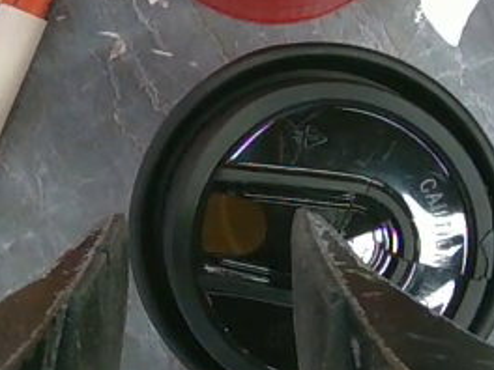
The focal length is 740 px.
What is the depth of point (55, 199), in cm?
29.0
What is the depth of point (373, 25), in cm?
28.1
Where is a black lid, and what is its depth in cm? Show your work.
Location: (334, 129)
Endpoints: (140, 295), (488, 141)
Size in pixels = √((488 − 140)² + (295 − 141)²) = 381 px
Physical size ≈ 8.2 cm
Depth = focal length × physical size / size in pixels = 740 × 8.2 / 381 = 15.9 cm
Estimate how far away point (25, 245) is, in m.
0.29
